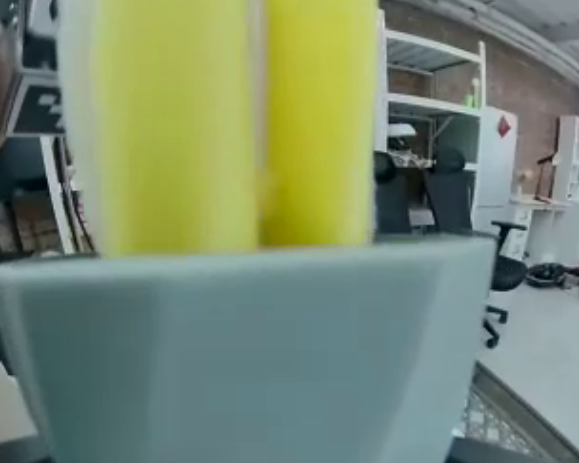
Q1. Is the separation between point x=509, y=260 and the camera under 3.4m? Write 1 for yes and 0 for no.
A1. 1

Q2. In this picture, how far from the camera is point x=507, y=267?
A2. 1.57m

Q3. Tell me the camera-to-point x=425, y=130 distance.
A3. 2.70m

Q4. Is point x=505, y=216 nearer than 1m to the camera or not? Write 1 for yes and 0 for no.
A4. 0

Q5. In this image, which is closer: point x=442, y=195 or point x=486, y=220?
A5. point x=442, y=195

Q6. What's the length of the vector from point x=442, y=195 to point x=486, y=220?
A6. 0.99m

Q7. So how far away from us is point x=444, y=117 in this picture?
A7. 2.51m

